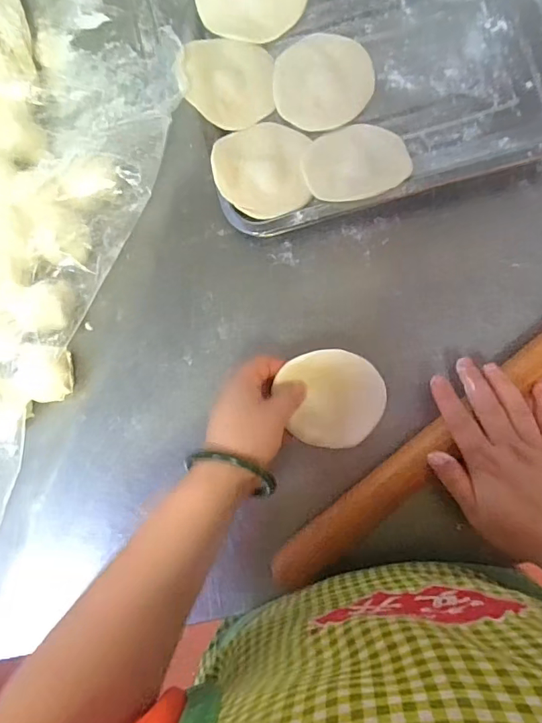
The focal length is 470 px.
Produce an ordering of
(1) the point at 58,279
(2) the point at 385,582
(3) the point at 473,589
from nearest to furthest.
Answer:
(3) the point at 473,589 → (2) the point at 385,582 → (1) the point at 58,279

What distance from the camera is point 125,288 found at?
46.0 cm

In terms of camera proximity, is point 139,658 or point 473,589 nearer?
point 139,658

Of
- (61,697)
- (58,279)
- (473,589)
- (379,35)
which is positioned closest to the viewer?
(61,697)

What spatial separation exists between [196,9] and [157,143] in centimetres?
14.1

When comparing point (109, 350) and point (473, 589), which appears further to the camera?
point (109, 350)

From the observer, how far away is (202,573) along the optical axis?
1.027 feet

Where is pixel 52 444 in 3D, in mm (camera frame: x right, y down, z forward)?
(-213, 81, 461)

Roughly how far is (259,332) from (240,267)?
0.213ft

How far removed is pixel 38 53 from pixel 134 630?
1.781 ft

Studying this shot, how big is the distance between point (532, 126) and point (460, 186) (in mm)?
77

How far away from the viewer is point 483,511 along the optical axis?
1.140ft

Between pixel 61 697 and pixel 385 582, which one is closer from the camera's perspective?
pixel 61 697

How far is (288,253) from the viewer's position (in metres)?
0.446

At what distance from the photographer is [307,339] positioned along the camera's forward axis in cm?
43.8

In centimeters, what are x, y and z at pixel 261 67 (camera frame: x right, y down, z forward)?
(-0.9, -28.0, 45.1)

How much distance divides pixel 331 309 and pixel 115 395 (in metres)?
0.220

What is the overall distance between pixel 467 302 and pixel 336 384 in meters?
0.144

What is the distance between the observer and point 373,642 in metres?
0.227

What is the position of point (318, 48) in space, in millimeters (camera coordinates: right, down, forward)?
(45, -301, 455)

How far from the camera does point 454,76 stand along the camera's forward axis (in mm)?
438

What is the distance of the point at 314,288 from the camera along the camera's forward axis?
44.3 cm

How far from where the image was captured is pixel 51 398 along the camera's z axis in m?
0.430
